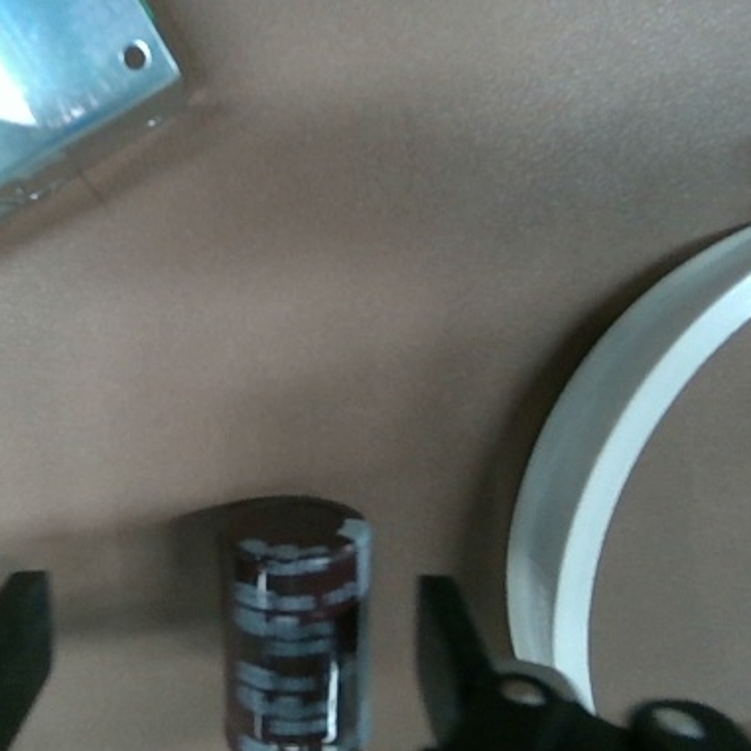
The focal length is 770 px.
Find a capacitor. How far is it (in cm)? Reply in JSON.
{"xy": [294, 548], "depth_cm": 13.9}
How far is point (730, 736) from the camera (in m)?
0.099
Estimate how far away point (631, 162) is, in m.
0.160
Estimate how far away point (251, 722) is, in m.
0.143
